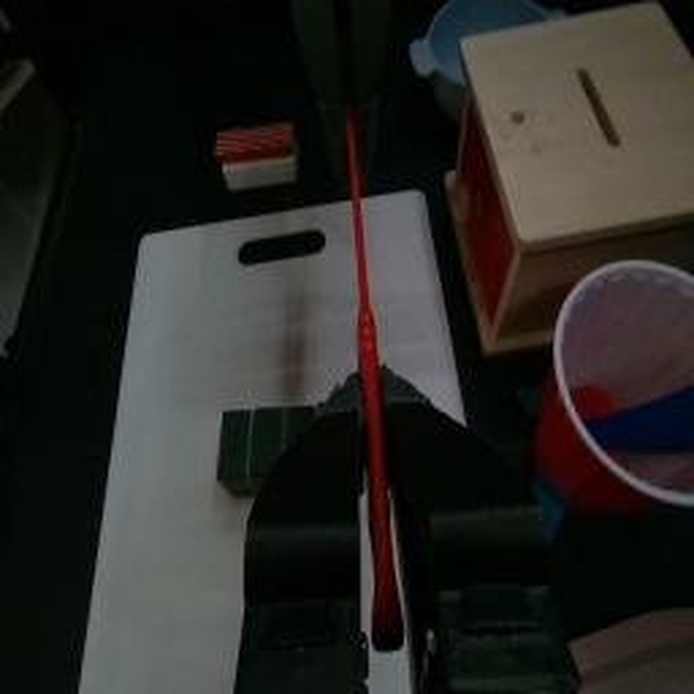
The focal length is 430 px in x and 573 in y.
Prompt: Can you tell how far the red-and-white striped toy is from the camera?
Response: 41.2 centimeters

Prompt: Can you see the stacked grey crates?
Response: nope

